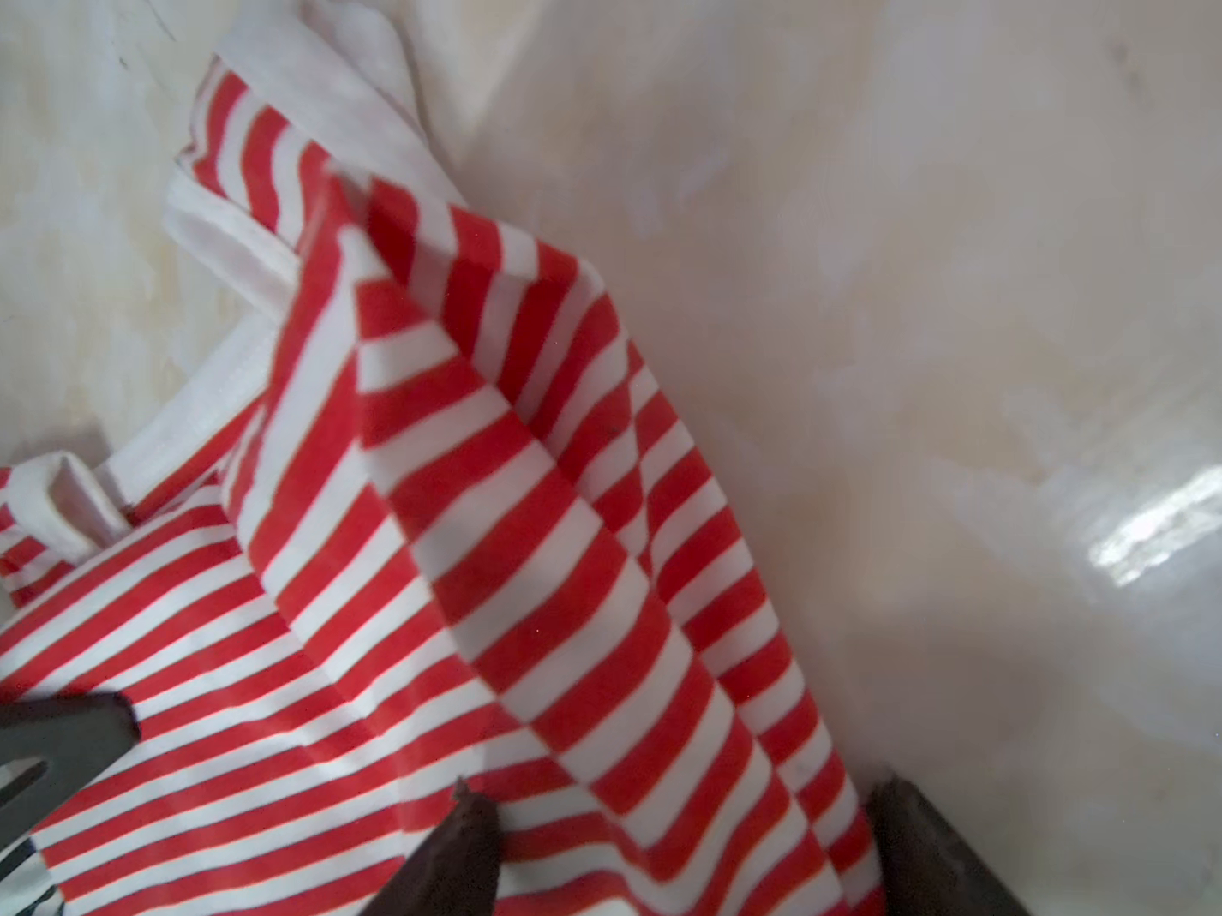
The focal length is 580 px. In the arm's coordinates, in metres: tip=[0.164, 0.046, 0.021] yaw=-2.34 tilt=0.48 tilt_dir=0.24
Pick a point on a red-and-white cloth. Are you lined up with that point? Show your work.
Red-and-white cloth: at (511, 505)
Where the gripper would land: (708, 771)
Gap right in the picture ≈ -0.010 m
Gap up in the picture ≈ 0.054 m
Picture right, in the arm's axes = (cos(yaw), sin(yaw)) = (cos(-2.34), sin(-2.34)) = (-0.696, -0.718)
Picture up, in the arm's axes = (-sin(yaw), cos(yaw)) = (0.718, -0.696)
Move = gap right × picture right + gap up × picture up = -0.010 × (-0.696, -0.718) + 0.054 × (0.718, -0.696) = (0.046, -0.030) m
Goal = tip + move = (0.164, 0.046) + (0.046, -0.030) = (0.210, 0.016) m
Distance to move = √(0.046² + (-0.030)²) = 0.055 m
Lined up (within 0.02 m)? 0.055 ≥ 0.02, so no
